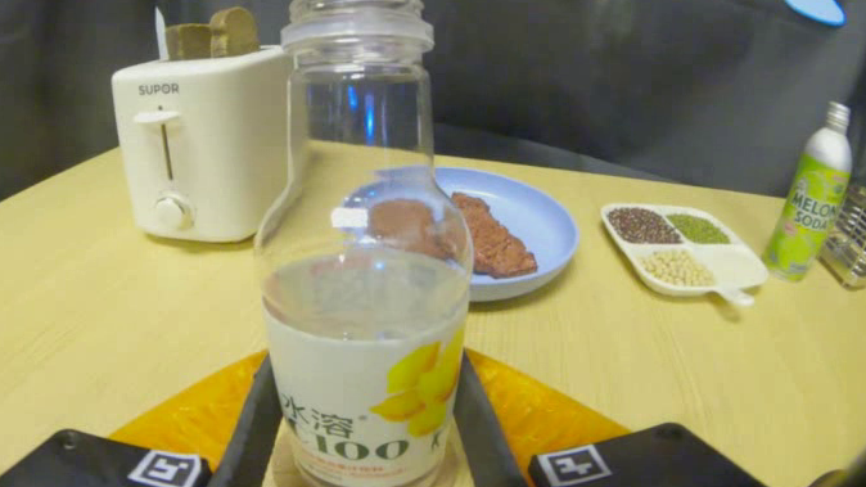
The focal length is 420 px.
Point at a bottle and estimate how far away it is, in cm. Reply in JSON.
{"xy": [360, 239], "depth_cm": 9.5}
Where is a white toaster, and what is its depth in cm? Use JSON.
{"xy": [201, 108], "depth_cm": 29.2}
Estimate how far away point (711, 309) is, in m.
0.23
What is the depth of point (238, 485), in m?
0.07
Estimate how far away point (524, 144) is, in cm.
68.0
